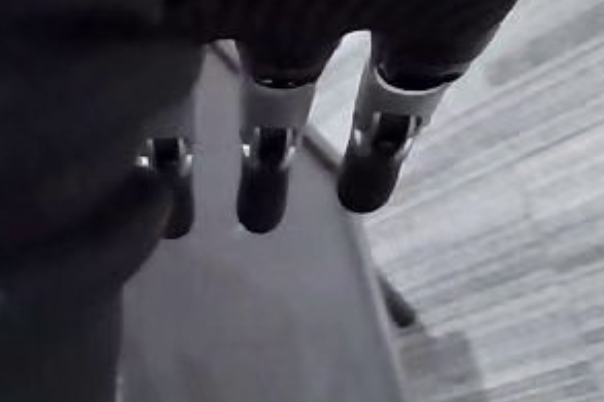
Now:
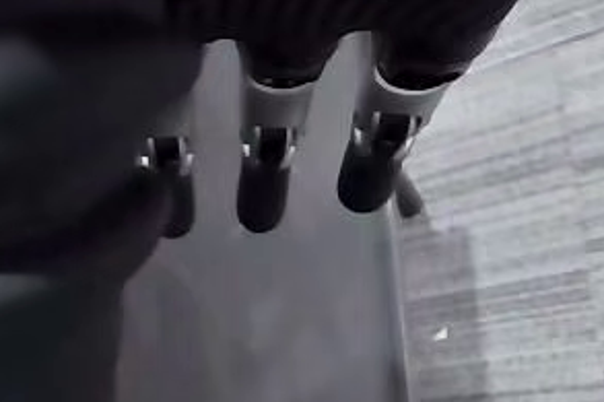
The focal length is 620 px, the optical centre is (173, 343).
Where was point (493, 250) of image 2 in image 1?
[493, 351]
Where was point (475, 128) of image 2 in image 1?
[453, 241]
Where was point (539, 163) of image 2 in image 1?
[520, 267]
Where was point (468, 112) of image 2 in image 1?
[443, 227]
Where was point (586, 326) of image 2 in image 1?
out of view
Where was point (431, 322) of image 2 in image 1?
out of view
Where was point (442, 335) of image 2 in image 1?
out of view
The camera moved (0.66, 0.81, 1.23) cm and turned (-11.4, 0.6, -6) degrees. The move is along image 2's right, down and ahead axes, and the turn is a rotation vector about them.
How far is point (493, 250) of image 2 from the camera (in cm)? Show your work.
In image 1: (493, 351)
Lens distortion: small
Corrected for the turn = (493, 351) rotated by (11.4, -0.6, 6) degrees = (492, 260)
Shift in y = 260 − 250 = 10 px
Pixels from centre = 260 − 343 = -83 px
Depth = (focal length × move down − pixels from centre × move ahead) ÷ shift = (620 × 0.81 − (-83) × 1.23) ÷ 10 = (502.2 − (-102.09)) ÷ 10 = 604.29 ÷ 10 = 60.4 cm
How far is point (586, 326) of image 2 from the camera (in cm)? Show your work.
In image 1: out of view, so can't triangulate
Depth ≈ 54.3 cm
